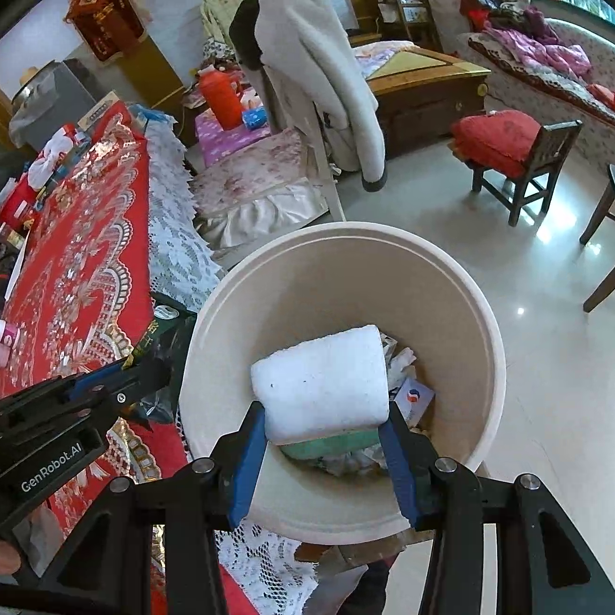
Query: The white foam block at column 322, row 378: how wide?
Result: 0.053 m
Query: Distance, the table at column 97, row 252 to the big cream bin at column 473, row 303?
Result: 0.464 m
Query: Estimate depth: the table at column 97, row 252.
Result: 0.318 m
Query: Give me the range from the camera to the white foam block at column 322, row 378.
Result: 0.112 m
Query: Range to the big cream bin at column 473, row 303?
Result: 0.201 m
